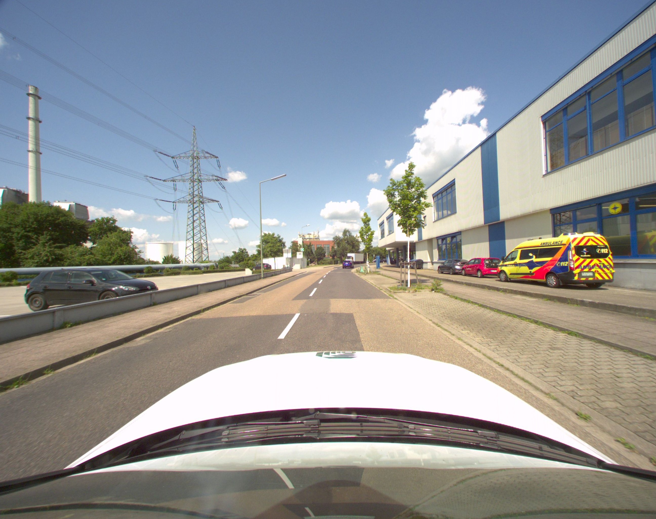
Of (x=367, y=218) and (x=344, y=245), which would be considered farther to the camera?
(x=344, y=245)

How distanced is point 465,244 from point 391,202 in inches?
585

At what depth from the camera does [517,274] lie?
1333cm

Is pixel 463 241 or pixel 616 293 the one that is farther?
pixel 463 241

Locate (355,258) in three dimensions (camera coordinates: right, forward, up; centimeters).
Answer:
(755, 7939, -27)

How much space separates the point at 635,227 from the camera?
1015 cm

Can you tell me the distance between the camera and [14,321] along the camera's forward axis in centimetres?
512

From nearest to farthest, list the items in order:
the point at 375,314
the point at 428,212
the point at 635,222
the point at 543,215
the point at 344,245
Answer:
the point at 375,314 < the point at 635,222 < the point at 543,215 < the point at 428,212 < the point at 344,245

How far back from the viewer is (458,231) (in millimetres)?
24223

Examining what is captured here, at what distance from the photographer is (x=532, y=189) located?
14915mm

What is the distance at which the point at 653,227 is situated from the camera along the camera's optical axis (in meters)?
9.56

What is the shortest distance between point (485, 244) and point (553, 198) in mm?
7310

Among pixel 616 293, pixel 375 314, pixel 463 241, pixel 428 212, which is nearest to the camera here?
pixel 375 314

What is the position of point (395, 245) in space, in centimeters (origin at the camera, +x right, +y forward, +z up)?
(1211, 4694, 232)

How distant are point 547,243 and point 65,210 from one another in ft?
272

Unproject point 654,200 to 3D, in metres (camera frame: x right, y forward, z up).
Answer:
(18.48, 14.08, 3.26)

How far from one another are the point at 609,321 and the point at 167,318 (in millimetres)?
10131

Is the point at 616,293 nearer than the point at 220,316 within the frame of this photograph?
No

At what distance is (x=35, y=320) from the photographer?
549 centimetres

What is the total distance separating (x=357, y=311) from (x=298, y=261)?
159 feet

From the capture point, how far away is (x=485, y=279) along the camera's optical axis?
55.1 ft

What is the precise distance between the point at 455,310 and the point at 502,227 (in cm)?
1506

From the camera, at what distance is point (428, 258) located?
1336 inches
